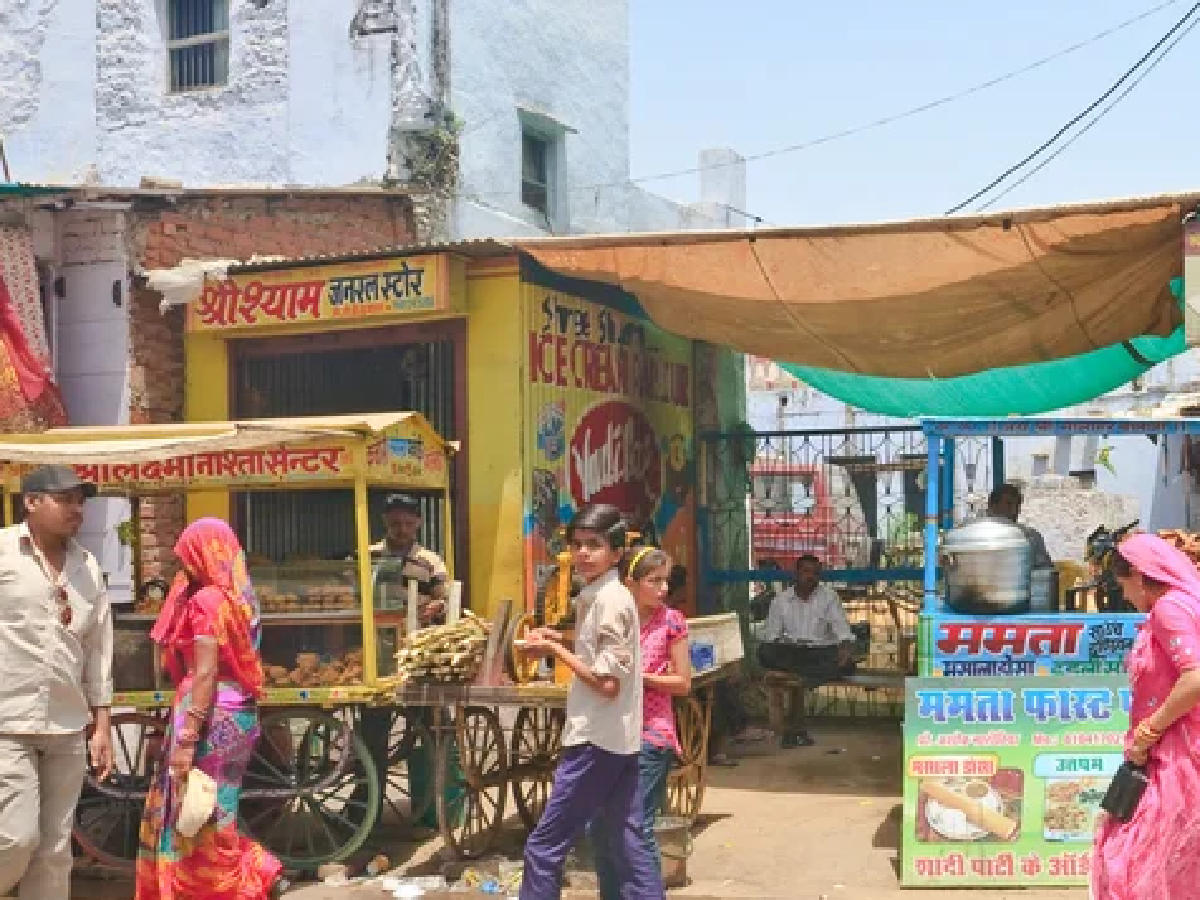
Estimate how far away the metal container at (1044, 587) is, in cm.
775.0
